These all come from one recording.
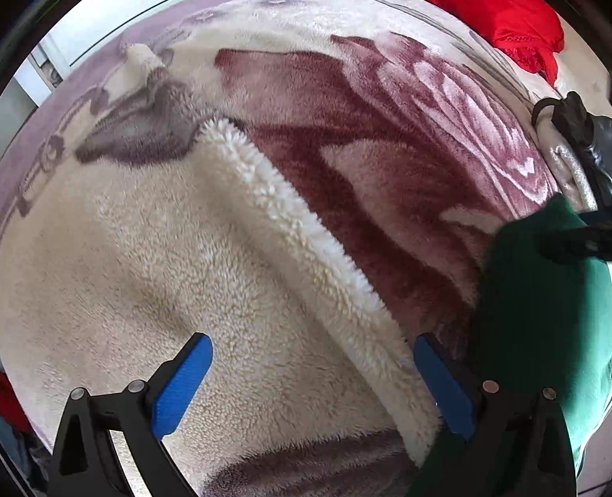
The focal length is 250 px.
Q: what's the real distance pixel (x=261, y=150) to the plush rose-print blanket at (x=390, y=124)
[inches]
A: 3.9
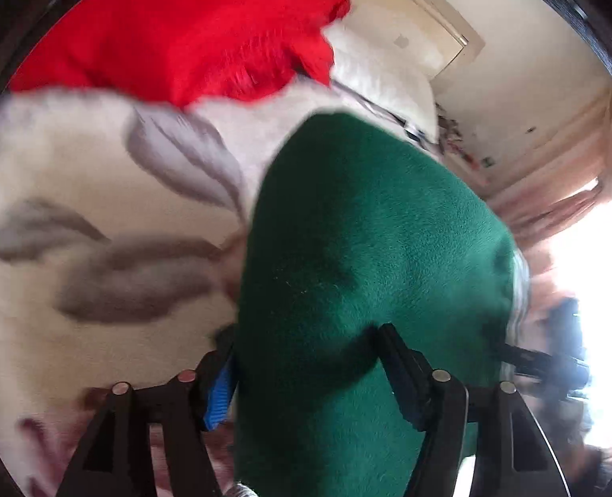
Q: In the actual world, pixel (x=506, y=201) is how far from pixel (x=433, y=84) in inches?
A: 28.5
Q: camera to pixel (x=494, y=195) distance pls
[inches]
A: 41.8
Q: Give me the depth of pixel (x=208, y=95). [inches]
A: 13.5
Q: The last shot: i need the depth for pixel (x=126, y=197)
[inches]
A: 9.2
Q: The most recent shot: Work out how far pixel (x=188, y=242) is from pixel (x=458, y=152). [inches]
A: 52.1
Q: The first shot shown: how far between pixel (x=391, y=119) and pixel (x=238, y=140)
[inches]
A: 4.7
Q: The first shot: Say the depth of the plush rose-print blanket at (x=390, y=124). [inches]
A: 6.5
